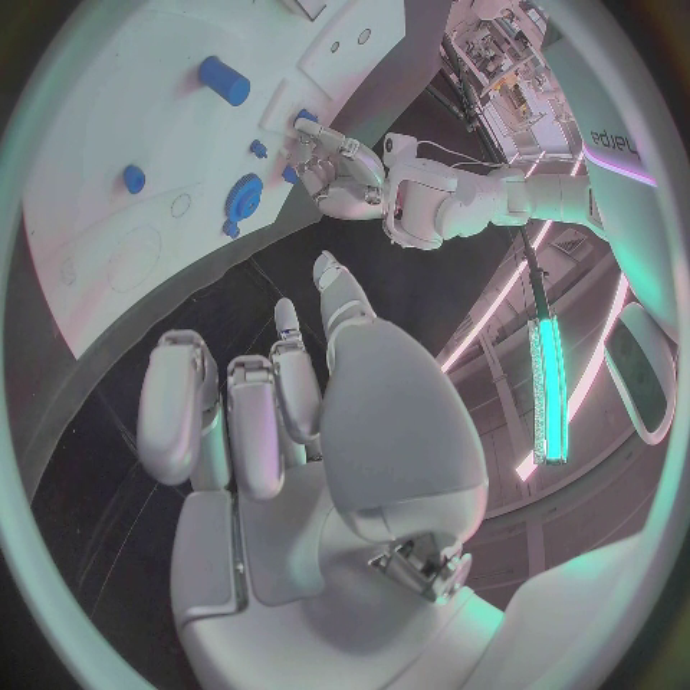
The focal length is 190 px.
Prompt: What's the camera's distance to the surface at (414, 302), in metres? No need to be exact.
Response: Roughly 1.15 m.

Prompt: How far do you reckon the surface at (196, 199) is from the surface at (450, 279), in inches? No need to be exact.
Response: approx 53 in

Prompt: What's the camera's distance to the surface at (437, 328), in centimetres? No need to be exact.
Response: Approximately 123 cm.

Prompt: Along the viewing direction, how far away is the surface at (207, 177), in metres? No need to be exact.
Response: Close to 0.15 m.

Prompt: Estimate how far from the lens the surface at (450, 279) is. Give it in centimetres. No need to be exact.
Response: Around 114 cm.

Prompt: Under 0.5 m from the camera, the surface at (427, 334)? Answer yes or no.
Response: no

